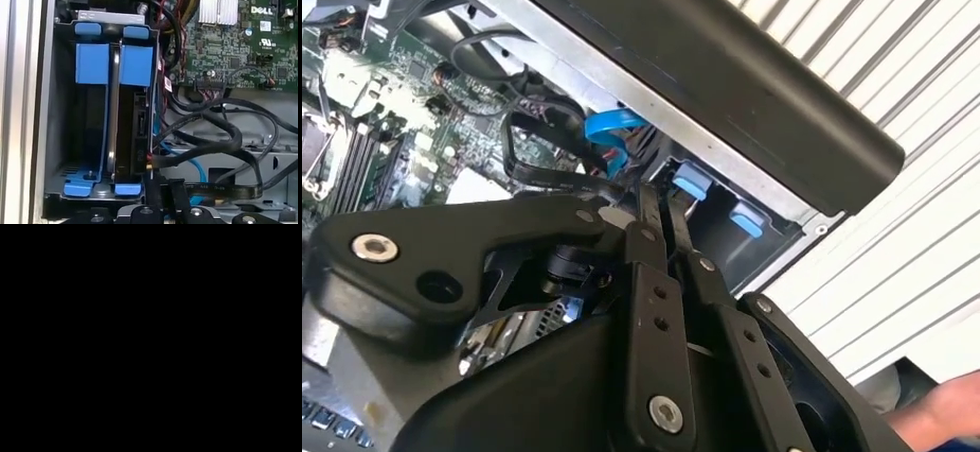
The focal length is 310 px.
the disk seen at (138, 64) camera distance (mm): 201
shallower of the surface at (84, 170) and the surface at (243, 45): surface at (84, 170)
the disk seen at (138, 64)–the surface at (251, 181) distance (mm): 149
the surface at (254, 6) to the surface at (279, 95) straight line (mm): 109
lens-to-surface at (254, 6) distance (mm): 353
